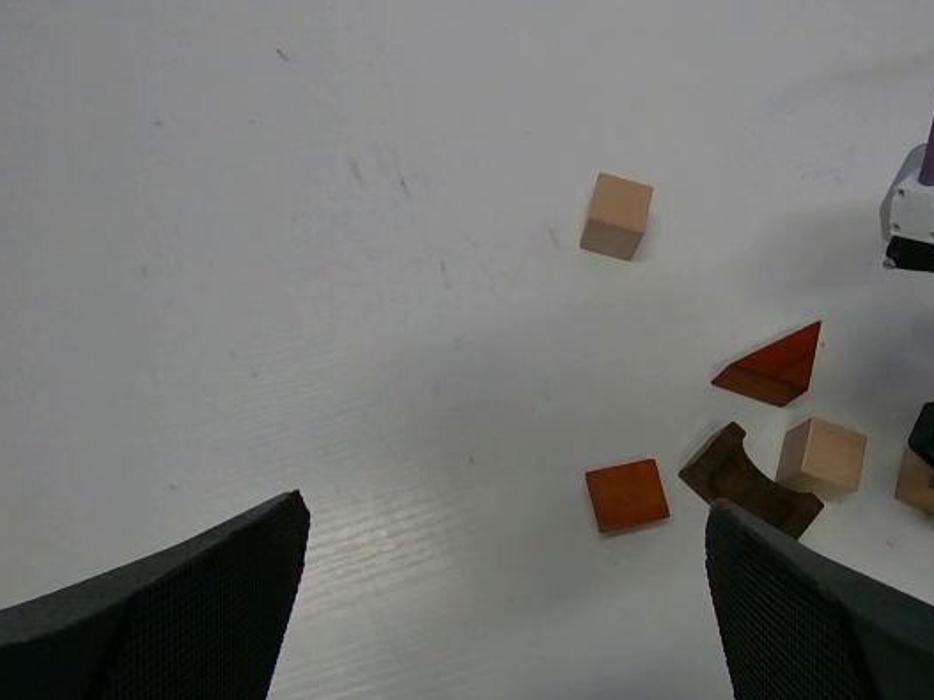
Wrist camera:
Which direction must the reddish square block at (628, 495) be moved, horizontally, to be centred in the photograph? left
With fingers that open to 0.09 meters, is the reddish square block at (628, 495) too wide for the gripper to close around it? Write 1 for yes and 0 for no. 0
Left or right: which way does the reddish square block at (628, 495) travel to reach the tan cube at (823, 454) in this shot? right
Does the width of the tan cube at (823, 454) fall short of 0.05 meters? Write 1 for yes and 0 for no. 1
